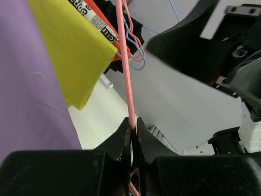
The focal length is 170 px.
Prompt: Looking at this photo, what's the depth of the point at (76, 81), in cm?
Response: Around 44.2 cm

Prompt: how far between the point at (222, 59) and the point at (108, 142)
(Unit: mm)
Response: Around 171 mm

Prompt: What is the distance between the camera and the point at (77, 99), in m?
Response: Around 0.458 m

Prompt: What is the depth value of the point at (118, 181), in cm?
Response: Around 5.5 cm

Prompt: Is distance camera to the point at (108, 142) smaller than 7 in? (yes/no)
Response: Yes

